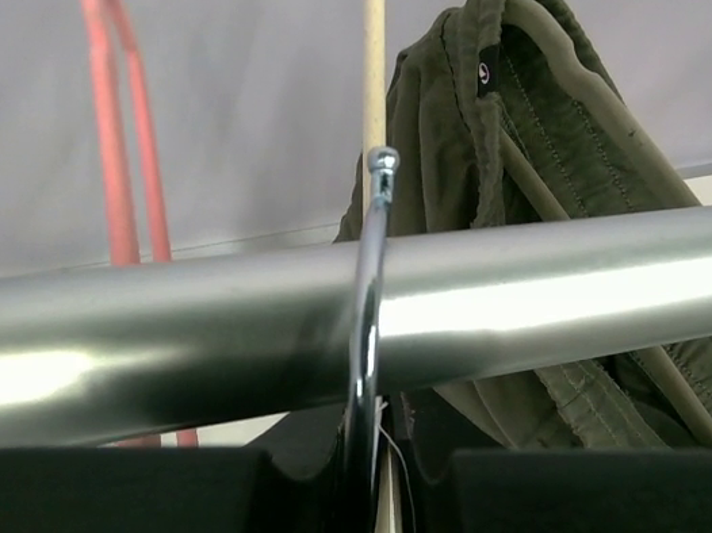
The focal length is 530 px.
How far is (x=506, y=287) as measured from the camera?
7.2cm

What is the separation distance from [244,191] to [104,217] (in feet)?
0.43

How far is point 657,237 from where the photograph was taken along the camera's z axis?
7.6cm

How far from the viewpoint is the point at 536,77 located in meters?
0.23

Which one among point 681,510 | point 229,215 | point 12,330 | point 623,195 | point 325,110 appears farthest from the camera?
point 229,215

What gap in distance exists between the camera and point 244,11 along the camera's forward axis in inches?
13.72

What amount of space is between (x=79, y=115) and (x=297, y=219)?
0.26 m

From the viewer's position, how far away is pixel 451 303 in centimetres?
7.1

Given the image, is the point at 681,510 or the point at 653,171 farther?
the point at 653,171

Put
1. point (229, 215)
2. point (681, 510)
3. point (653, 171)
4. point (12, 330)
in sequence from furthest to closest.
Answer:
point (229, 215)
point (653, 171)
point (12, 330)
point (681, 510)

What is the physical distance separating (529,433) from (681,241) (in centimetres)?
22.7

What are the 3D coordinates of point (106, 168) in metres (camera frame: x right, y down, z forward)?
(-0.198, -0.078, 0.432)

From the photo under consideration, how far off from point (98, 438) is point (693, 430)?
0.808 ft

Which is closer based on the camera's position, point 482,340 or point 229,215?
point 482,340

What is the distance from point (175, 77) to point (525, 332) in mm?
374

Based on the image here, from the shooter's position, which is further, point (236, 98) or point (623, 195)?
point (236, 98)

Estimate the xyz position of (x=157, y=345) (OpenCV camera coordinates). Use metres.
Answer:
(-0.023, 0.009, 0.063)

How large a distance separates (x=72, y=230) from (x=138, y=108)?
0.19m

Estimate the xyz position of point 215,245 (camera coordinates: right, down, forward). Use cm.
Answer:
(-15.6, -2.3, 60.0)

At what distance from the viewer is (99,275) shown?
0.07m

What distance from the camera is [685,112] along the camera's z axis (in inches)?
24.55

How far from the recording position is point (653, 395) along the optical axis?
0.791ft

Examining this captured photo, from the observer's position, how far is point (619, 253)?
2.91 inches
